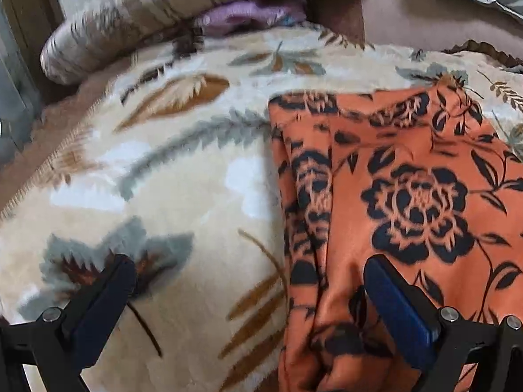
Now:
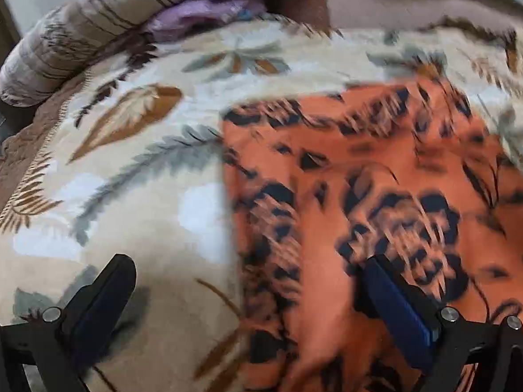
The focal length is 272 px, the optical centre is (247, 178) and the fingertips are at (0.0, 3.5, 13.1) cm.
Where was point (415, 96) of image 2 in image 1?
[434, 100]
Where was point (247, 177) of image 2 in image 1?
[292, 146]
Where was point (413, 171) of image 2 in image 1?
[429, 152]
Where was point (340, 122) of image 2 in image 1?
[369, 117]
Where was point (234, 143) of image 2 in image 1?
[280, 122]
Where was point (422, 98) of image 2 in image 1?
[440, 103]
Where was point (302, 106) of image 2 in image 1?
[338, 101]
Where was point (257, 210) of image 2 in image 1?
[301, 169]
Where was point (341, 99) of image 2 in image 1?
[371, 99]
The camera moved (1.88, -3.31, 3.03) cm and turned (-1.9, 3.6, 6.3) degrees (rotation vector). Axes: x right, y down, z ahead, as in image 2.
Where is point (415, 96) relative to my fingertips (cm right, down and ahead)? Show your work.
Same point in image 1: (434, 100)
Lens distortion: too large to triangulate
Depth by eye ≈ 18.7 cm
Right of the camera ≈ 14.0 cm
Down from the camera ≈ -6.9 cm
Offset = (right, down, depth) − fingertips = (14.0, -6.9, 18.7) − (0.0, 3.5, 13.1) = (14.0, -10.4, 5.6) cm
Is that point where the fingertips would close? no
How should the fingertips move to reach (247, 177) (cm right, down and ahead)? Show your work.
Same point in image 1: (292, 146)
Lens distortion: small
With the camera's turn undone = (292, 146) rotated by (1.9, -3.6, -6.3) degrees = (271, 133)
Parallax in y = 133 − 177 = -44 px
Pixels from centre = 133 − 178 = -45 px
Depth = (focal length × move down − pixels from centre × move ahead) ÷ parallax = (272 × (-3.31) − (-45) × 3.03) ÷ (-44) = (-900.32 − (-136.35)) ÷ (-44) = -763.97 ÷ (-44) = 17.4 cm
Right of the camera = (x − centre x) × depth ÷ focal length = (247 − 247) × 17.4 ÷ 272 = 0.0 cm
Down from the camera = (y − centre y) × depth ÷ focal length = (177 − 178) × 17.4 ÷ 272 = -0.1 cm
Offset = (right, down, depth) − fingertips = (0.0, -0.1, 17.4) − (0.0, 3.5, 13.1) = (0.0, -3.6, 4.3) cm
Is that point where the fingertips would close? no
